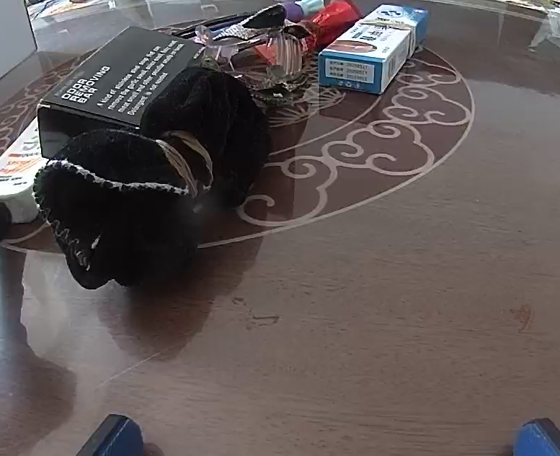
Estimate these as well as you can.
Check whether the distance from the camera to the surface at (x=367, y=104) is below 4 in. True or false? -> False.
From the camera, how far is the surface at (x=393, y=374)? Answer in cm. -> About 12.1 cm.
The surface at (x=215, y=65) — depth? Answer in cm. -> About 22.3 cm.
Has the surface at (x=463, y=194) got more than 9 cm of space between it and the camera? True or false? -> True.
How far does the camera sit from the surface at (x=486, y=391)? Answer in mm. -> About 113 mm.
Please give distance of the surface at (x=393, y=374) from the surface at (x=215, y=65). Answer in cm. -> About 17.7 cm.
